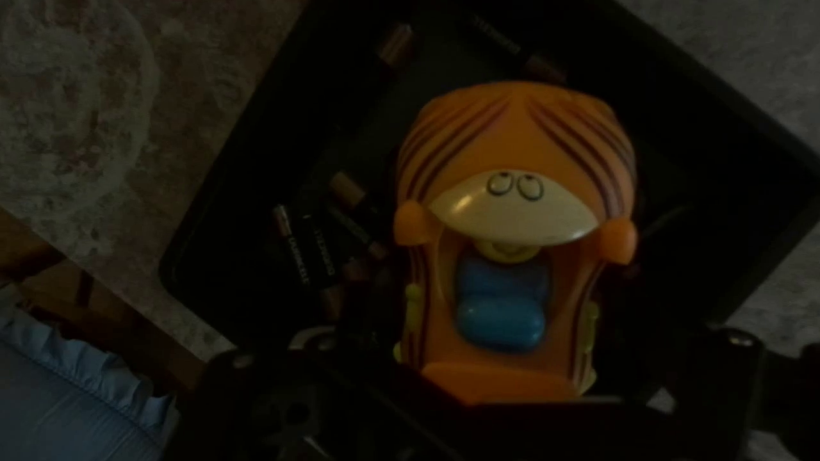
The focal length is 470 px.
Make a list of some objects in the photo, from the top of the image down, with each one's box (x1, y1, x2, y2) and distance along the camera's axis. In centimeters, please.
black tray: [160, 0, 820, 348]; 18.6 cm
Duracell battery: [468, 13, 567, 85]; 18.9 cm
Duracell battery: [331, 23, 415, 129]; 19.6 cm
orange toy car: [394, 82, 637, 404]; 13.9 cm
Duracell battery: [326, 203, 390, 261]; 20.4 cm
wooden chair: [0, 243, 204, 401]; 43.2 cm
blue ruffled cushion: [0, 285, 178, 460]; 39.8 cm

